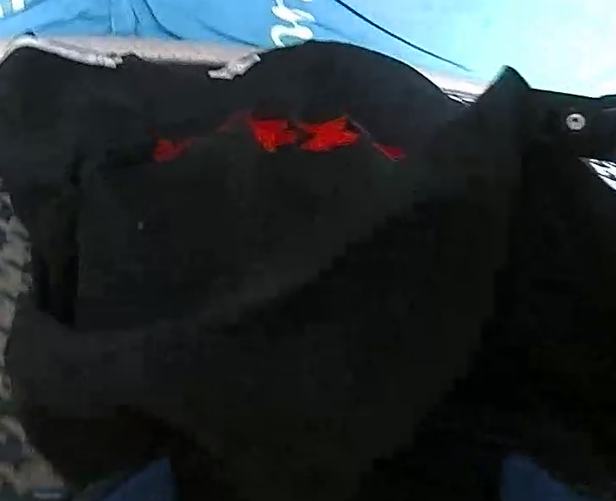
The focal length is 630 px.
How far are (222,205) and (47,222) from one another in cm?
9.6

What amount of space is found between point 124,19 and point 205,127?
187 millimetres

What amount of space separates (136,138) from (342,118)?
0.485 ft

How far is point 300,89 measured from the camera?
0.454 metres

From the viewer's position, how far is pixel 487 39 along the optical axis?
612 mm

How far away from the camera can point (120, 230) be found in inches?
11.11

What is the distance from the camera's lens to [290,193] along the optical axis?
0.368 m

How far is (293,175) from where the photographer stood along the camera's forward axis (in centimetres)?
38.3

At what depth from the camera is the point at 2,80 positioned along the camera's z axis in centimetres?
37.3

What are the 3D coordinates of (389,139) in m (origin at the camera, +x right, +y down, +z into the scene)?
(0.057, -0.079, 0.443)

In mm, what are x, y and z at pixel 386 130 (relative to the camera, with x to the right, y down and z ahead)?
(56, -87, 447)

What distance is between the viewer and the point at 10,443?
211 millimetres

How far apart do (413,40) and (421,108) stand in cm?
15.5

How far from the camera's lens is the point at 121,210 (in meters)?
0.292

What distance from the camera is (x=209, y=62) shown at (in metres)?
0.512

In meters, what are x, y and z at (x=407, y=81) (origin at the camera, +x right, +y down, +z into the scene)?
(0.078, -0.137, 0.490)
